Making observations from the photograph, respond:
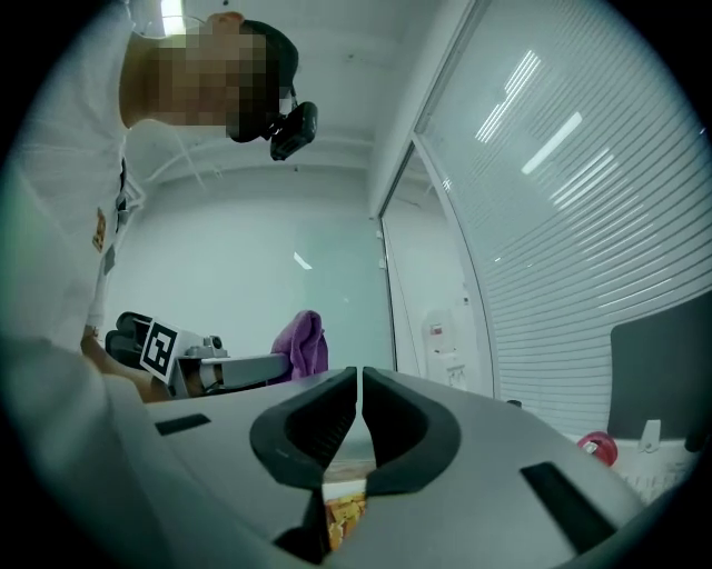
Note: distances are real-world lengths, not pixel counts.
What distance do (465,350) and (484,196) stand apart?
165.1 cm

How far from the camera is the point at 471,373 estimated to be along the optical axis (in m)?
1.437

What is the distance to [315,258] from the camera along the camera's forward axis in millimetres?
1559

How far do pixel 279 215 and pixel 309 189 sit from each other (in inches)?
21.23

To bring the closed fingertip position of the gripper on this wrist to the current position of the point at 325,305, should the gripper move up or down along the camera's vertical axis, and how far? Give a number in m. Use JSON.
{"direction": "down", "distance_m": 0.130}

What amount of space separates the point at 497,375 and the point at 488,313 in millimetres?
218

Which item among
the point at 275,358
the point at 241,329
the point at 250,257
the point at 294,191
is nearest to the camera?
the point at 275,358

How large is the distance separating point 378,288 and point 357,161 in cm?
185.7

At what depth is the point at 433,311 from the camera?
1.770m

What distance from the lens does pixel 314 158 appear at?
6.363 feet

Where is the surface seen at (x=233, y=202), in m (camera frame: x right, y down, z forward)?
(-1.554, -1.002, 1.658)

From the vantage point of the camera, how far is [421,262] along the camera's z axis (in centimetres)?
206.9

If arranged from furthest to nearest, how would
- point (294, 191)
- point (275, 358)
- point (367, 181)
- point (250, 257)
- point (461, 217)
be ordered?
point (367, 181) > point (294, 191) > point (250, 257) > point (461, 217) > point (275, 358)

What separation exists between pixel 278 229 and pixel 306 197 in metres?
0.559

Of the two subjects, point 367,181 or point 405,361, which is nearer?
point 405,361

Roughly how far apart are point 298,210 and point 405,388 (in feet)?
6.607

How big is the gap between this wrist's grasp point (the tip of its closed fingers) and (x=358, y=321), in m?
1.349

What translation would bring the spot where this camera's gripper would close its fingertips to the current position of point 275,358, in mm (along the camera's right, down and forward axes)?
(-83, 27, 53)

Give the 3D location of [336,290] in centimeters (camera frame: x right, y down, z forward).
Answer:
(-20.5, 5.9, 148.6)

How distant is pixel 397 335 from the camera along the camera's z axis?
1.434m

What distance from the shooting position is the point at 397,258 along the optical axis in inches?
79.60

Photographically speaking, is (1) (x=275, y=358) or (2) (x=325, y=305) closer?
(1) (x=275, y=358)

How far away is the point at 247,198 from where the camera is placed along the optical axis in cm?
171.1

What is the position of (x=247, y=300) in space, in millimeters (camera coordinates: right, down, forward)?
(-1003, 148, 1338)

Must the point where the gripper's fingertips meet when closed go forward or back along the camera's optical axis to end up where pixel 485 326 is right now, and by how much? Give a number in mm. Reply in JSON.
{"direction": "forward", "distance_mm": 390}

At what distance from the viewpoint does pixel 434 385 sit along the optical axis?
0.257ft
